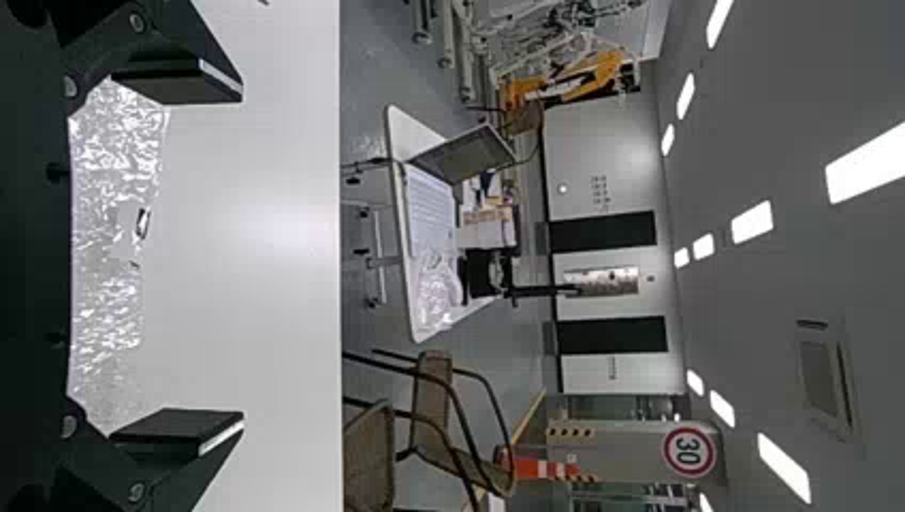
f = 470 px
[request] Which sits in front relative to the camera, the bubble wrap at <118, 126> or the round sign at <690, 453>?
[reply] The bubble wrap is the nearer one.
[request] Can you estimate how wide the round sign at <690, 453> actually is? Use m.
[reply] Around 0.5 m, I'd say.
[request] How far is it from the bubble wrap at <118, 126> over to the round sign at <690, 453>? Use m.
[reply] That's roughly 4.9 m.
